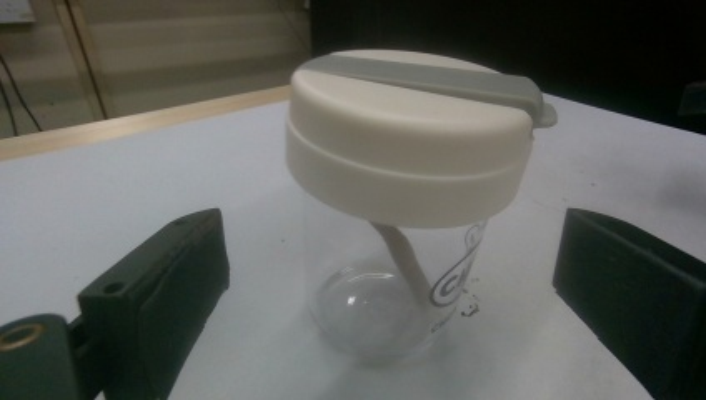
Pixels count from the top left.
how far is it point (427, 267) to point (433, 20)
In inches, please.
Approximately 41.2 in.
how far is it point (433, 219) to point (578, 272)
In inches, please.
Approximately 1.4 in.
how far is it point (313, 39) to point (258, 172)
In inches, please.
Approximately 58.5 in.
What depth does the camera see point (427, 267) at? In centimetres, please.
Approximately 11.9 cm.
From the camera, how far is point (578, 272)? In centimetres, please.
Approximately 8.4 cm.
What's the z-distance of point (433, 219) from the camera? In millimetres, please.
Approximately 100 mm.
